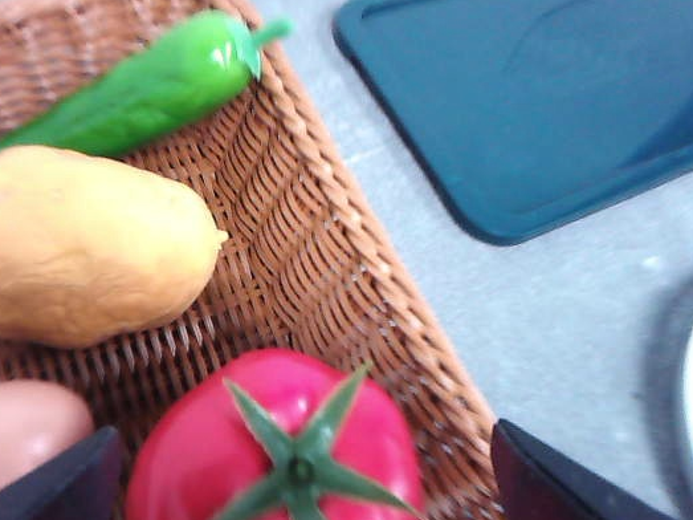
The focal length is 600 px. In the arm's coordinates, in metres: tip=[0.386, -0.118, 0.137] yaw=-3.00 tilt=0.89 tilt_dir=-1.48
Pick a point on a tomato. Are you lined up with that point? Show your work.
Tomato: pixel (202, 459)
Where the gripper would land if it went straight down: (305, 474)
Error right in the picture ≈ -0.026 m
Error up in the picture ≈ 0.004 m
Picture right, in the arm's axes = (cos(yaw), sin(yaw)) = (cos(-3.00), sin(-3.00)) = (-0.990, -0.141)
Picture up, in the arm's axes = (-sin(yaw), cos(yaw)) = (0.141, -0.990)
Move = error right × picture right + error up × picture up = -0.026 × (-0.990, -0.141) + 0.004 × (0.141, -0.990) = (0.026, 0.000) m
Target = tip + move = (0.386, -0.118) + (0.026, 0.000) = (0.412, -0.118) m
Distance to move = √(0.026² + 0.000²) = 0.026 m
Lined up (within 0.02 m)? 0.026 ≥ 0.02, so no
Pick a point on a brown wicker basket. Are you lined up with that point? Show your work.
Brown wicker basket: pixel (312, 280)
Where the gripper would land if it went straight down: (305, 474)
Error right in the picture ≈ 0.004 m
Error up in the picture ≈ 0.080 m
Picture right, in the arm's axes = (cos(yaw), sin(yaw)) = (cos(-3.00), sin(-3.00)) = (-0.990, -0.141)
Picture up, in the arm's axes = (-sin(yaw), cos(yaw)) = (0.141, -0.990)
Move = error right × picture right + error up × picture up = 0.004 × (-0.990, -0.141) + 0.080 × (0.141, -0.990) = (0.007, -0.080) m
Target = tip + move = (0.386, -0.118) + (0.007, -0.080) = (0.393, -0.198) m
Distance to move = √(0.007² + (-0.080)²) = 0.080 m
Lined up (within 0.02 m)? 0.080 ≥ 0.02, so no
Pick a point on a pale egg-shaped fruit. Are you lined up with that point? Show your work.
Pale egg-shaped fruit: pixel (54, 247)
Where the gripper would land if it went straight down: (305, 474)
Error right in the picture ≈ -0.075 m
Error up in the picture ≈ 0.067 m
Picture right, in the arm's axes = (cos(yaw), sin(yaw)) = (cos(-3.00), sin(-3.00)) = (-0.990, -0.141)
Picture up, in the arm's axes = (-sin(yaw), cos(yaw)) = (0.141, -0.990)
Move = error right × picture right + error up × picture up = -0.075 × (-0.990, -0.141) + 0.067 × (0.141, -0.990) = (0.084, -0.056) m
Target = tip + move = (0.386, -0.118) + (0.084, -0.056) = (0.470, -0.174) m
Distance to move = √(0.084² + (-0.056)²) = 0.101 m
Lined up (within 0.02 m)? 0.101 ≥ 0.02, so no
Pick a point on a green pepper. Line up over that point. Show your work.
Green pepper: pixel (170, 85)
Where the gripper would land if it went straight down: (305, 474)
Error right in the picture ≈ -0.049 m
Error up in the picture ≈ 0.137 m
Picture right, in the arm's axes = (cos(yaw), sin(yaw)) = (cos(-3.00), sin(-3.00)) = (-0.990, -0.141)
Picture up, in the arm's axes = (-sin(yaw), cos(yaw)) = (0.141, -0.990)
Move = error right × picture right + error up × picture up = -0.049 × (-0.990, -0.141) + 0.137 × (0.141, -0.990) = (0.068, -0.129) m
Target = tip + move = (0.386, -0.118) + (0.068, -0.129) = (0.454, -0.247) m
Distance to move = √(0.068² + (-0.129)²) = 0.146 m
Already lined up (within 0.02 m)? 0.146 ≥ 0.02, so no
